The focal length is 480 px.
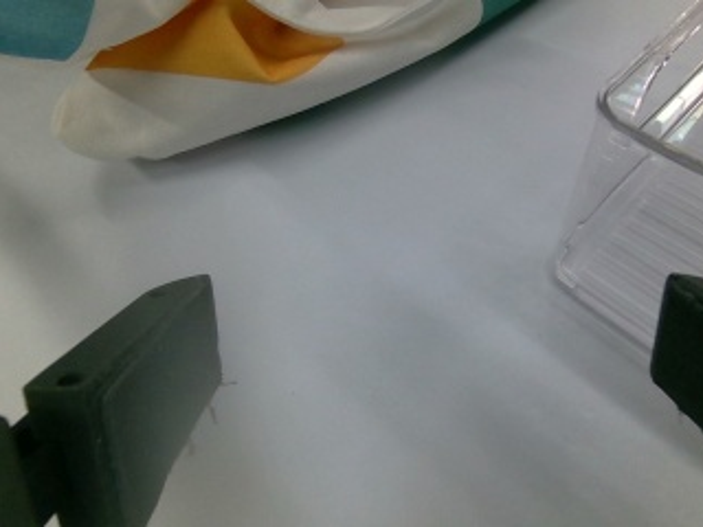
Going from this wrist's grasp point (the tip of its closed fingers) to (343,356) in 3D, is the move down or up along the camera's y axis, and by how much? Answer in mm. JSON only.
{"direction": "down", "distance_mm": 25}

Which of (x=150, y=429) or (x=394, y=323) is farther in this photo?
(x=394, y=323)

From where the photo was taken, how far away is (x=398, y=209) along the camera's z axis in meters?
0.202

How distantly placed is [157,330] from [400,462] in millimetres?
100

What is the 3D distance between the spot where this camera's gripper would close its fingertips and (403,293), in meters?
0.069

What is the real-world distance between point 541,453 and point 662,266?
84mm

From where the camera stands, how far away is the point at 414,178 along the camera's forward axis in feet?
0.685

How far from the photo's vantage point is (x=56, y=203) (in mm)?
240

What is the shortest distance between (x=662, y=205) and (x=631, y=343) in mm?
63

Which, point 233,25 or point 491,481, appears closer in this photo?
point 491,481

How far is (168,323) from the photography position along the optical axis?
79mm

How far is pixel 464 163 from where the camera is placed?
0.209 m

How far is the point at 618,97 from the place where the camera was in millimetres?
214

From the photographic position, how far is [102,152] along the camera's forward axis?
21.4 centimetres

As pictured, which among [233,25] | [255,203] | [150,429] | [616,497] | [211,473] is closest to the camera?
[150,429]

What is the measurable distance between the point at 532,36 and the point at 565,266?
0.469ft

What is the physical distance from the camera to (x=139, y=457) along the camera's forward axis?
2.72 inches

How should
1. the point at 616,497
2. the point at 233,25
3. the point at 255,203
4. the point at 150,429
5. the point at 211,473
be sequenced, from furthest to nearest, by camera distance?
the point at 255,203 > the point at 233,25 > the point at 211,473 > the point at 616,497 > the point at 150,429

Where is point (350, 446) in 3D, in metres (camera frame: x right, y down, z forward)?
(0.000, 0.059, 0.154)

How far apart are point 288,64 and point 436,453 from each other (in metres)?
0.162

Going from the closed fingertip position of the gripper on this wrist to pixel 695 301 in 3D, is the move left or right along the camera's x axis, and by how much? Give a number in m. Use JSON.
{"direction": "right", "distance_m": 0.041}

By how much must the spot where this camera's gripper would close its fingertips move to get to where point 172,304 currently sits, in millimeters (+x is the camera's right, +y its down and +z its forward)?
(-48, -2, -27)

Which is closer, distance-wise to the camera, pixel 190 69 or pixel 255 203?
pixel 190 69

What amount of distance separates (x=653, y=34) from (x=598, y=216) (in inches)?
4.95

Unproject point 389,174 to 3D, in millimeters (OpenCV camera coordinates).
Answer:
(18, -40, 213)

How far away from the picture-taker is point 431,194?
0.203 m

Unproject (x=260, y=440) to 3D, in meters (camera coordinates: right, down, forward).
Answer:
(-0.030, 0.059, 0.161)
